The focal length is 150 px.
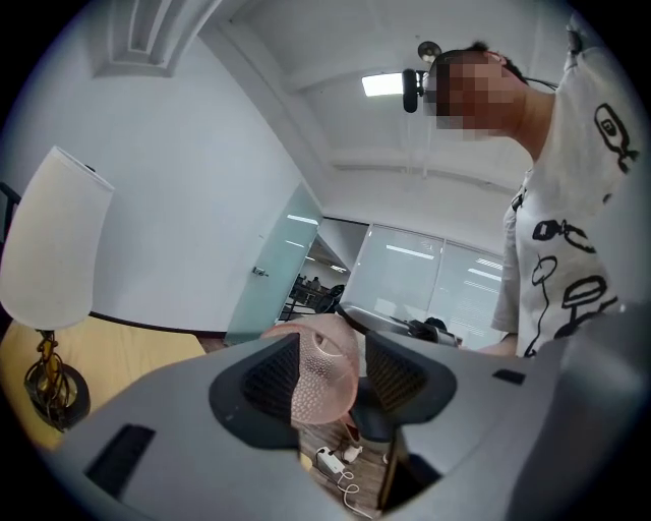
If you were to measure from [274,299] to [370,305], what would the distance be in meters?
1.39

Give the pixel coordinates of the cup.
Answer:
(327, 367)

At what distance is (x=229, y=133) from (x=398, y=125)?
212.9 centimetres

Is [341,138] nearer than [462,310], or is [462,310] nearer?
[462,310]

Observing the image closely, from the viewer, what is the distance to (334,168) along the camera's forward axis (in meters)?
2.75

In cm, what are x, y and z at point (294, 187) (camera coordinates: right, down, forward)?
(-46.6, -101.3, 200.7)

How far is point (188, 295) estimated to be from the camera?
115.5 cm

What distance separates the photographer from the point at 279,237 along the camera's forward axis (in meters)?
2.01

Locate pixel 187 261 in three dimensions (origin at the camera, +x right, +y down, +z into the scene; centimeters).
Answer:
(-126.8, 1.0, 110.7)

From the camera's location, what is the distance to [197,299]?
1244 mm

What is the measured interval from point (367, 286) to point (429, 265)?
2.924 ft

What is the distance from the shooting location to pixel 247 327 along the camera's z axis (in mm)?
1849

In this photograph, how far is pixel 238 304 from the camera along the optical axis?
1.68 meters

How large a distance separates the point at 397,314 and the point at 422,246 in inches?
39.32

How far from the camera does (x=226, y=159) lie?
1150mm

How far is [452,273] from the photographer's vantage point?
1.69 metres

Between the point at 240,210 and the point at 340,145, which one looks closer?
the point at 240,210

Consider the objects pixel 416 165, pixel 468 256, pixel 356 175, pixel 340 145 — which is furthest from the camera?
pixel 356 175
